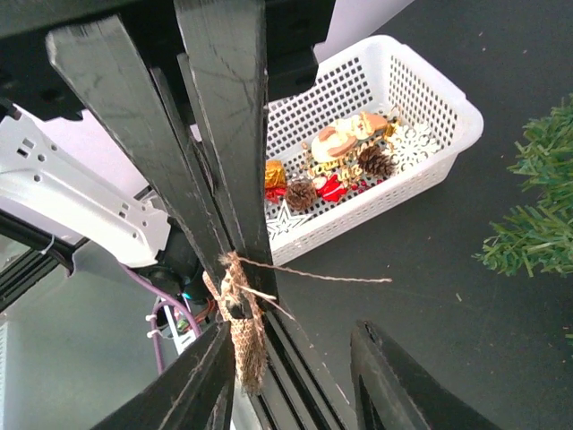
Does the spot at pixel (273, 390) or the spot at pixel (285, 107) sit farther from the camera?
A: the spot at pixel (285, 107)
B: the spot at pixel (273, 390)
A

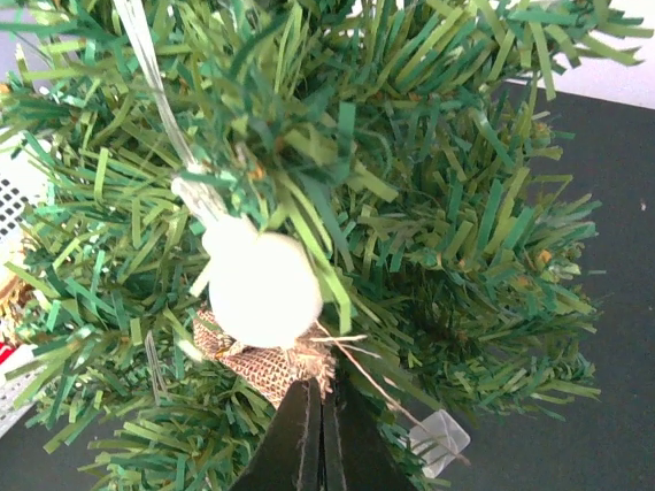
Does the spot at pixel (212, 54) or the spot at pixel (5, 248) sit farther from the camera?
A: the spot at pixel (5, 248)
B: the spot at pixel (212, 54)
A

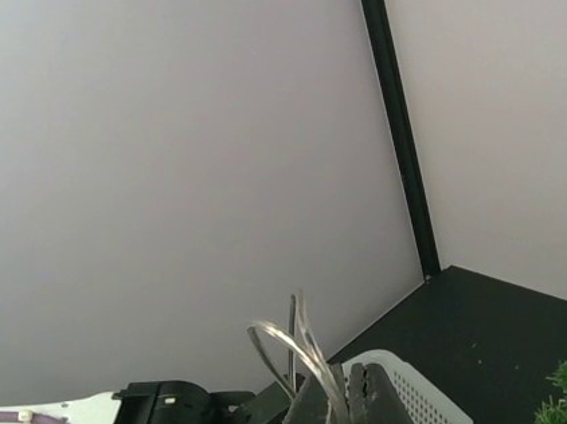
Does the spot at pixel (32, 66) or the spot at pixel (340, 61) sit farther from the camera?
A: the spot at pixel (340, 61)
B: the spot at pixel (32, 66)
A

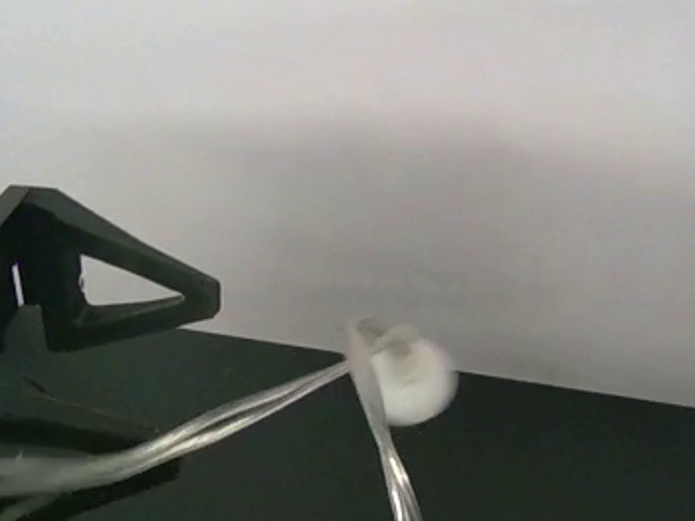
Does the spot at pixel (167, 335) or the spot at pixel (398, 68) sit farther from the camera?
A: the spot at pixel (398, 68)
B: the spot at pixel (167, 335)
B

